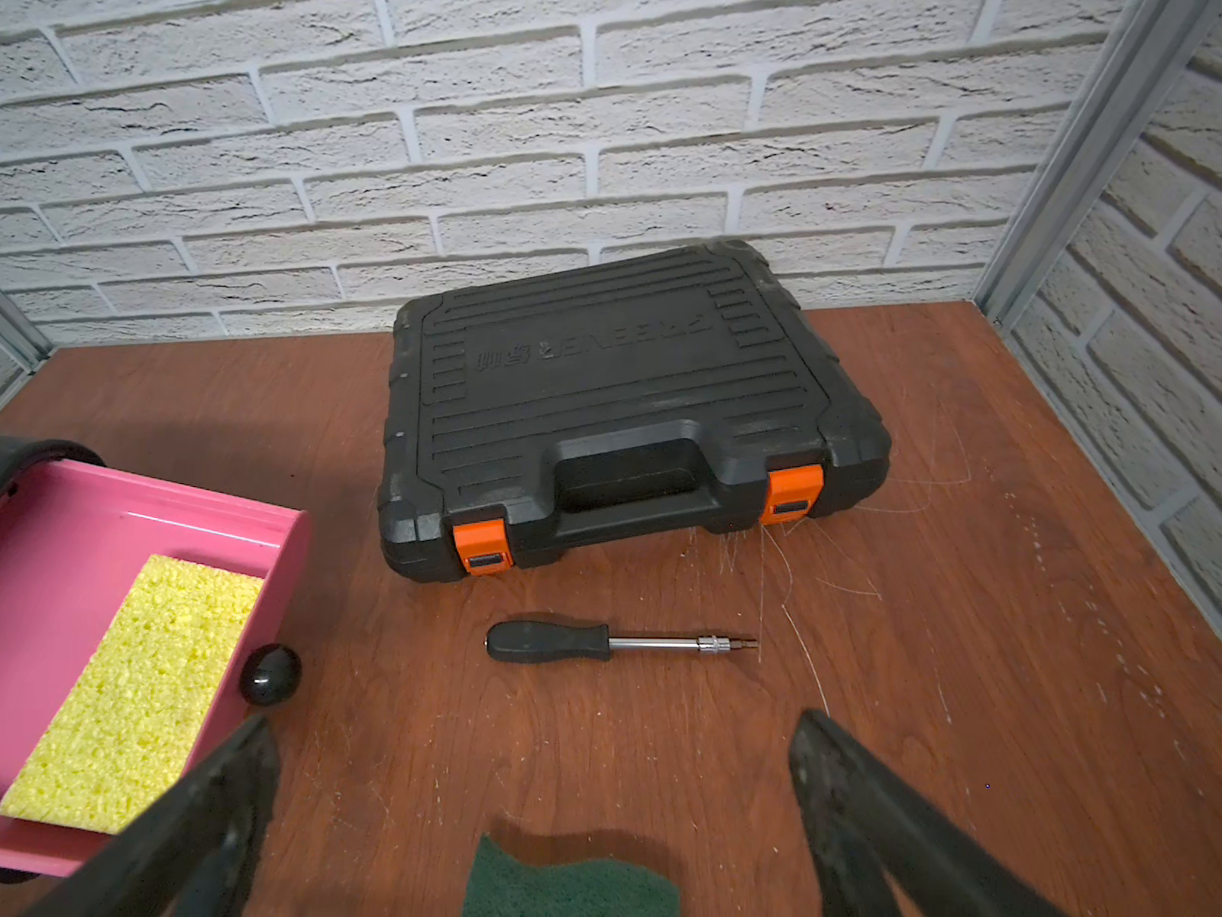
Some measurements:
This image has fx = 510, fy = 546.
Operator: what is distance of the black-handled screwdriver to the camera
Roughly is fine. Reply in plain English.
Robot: Looks like 14 in.
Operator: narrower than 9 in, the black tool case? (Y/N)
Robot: N
